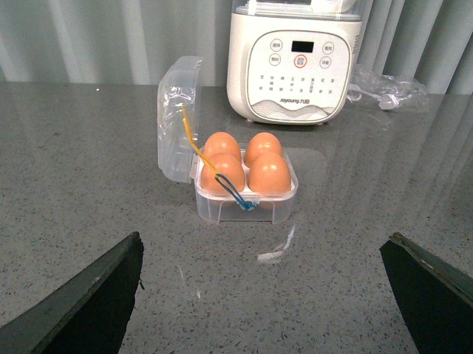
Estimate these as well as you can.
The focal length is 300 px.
Which side of the egg near (263, 143), right or left in the camera view, faces away from the lid near (178, 90)?
[1] right [2] left
1
If the camera fired its flash, would the white joyoung appliance near (293, 48) catch more of that light than the lid near (178, 90)?
[1] yes [2] no
2
Which of the lid near (178, 90) or the white joyoung appliance near (293, 48) could the wrist camera touch with a longer straight move?
[1] the lid [2] the white joyoung appliance
2
Which word wrongly describes where the white joyoung appliance near (293, 48) is relative to the lid near (178, 90), right or left?
[1] right [2] left
2
